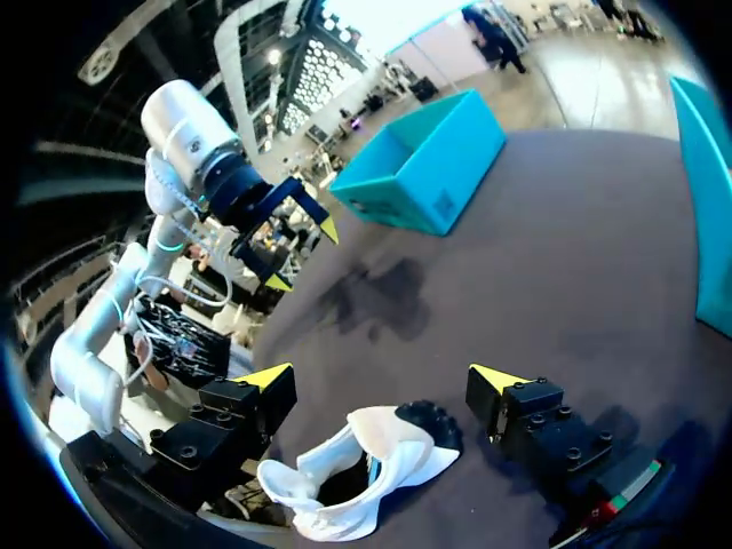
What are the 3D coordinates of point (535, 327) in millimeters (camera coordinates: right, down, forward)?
(168, 51, 221)

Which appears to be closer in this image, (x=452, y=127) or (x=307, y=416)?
(x=452, y=127)

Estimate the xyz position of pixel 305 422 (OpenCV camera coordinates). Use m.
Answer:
(-0.152, 0.282, 0.405)

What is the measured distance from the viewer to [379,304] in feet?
1.435

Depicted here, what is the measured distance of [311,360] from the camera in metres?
0.502

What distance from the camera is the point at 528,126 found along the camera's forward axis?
1564 mm

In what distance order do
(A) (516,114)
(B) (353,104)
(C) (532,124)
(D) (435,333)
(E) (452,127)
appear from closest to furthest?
(D) (435,333) → (E) (452,127) → (C) (532,124) → (A) (516,114) → (B) (353,104)

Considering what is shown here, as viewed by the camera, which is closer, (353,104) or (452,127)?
(452,127)

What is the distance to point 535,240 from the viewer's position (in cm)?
27.1

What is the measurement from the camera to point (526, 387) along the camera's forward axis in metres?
0.073

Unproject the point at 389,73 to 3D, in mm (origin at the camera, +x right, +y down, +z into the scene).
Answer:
(189, -5353, 4499)

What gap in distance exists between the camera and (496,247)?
0.315 metres

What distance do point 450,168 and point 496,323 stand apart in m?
0.263

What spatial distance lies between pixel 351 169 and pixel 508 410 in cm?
68.9

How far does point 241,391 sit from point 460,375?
246mm

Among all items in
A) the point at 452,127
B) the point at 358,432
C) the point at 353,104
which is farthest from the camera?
the point at 353,104

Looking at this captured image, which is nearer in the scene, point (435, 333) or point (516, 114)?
point (435, 333)

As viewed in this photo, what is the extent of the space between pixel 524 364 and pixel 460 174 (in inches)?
12.78

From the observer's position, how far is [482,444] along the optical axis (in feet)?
0.632

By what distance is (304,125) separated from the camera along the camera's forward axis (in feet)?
17.919

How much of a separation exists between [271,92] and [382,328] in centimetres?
748.8

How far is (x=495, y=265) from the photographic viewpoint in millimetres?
302

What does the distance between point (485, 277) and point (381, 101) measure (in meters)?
6.745
